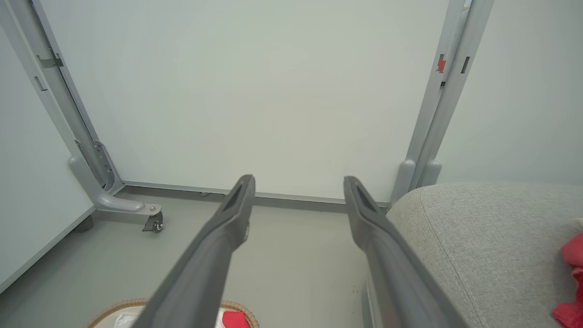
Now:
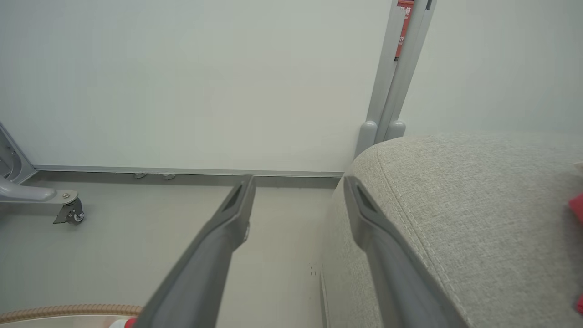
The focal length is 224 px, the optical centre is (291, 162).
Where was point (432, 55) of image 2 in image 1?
[467, 107]
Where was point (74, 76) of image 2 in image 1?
[171, 117]
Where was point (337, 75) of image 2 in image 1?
[381, 122]
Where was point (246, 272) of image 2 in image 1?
[298, 285]
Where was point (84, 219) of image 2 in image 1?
[163, 229]
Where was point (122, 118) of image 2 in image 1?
[202, 149]
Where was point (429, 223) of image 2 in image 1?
[459, 255]
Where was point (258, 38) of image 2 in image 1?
[318, 93]
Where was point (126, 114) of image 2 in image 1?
[206, 146]
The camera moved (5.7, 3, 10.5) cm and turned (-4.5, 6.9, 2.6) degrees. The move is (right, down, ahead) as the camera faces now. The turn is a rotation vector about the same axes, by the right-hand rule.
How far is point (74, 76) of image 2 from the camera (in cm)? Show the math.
Match in image 1: (171, 117)
Lens distortion: too large to triangulate
Depth by eye ≈ 47.2 cm
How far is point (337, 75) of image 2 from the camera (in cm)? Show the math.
Match in image 1: (381, 122)
Lens distortion: small
Corrected for the turn = (381, 122) rotated by (4.5, -6.9, -2.6) degrees = (350, 102)
Shift in y = 102 − 75 = 27 px
Pixels from centre = 102 − 162 = -60 px
Depth = (focal length × move down − pixels from centre × move ahead) ÷ shift = (224 × 3 − (-60) × 10.5) ÷ 27 = (672 − (-630)) ÷ 27 = 1302 ÷ 27 = 48.2 cm
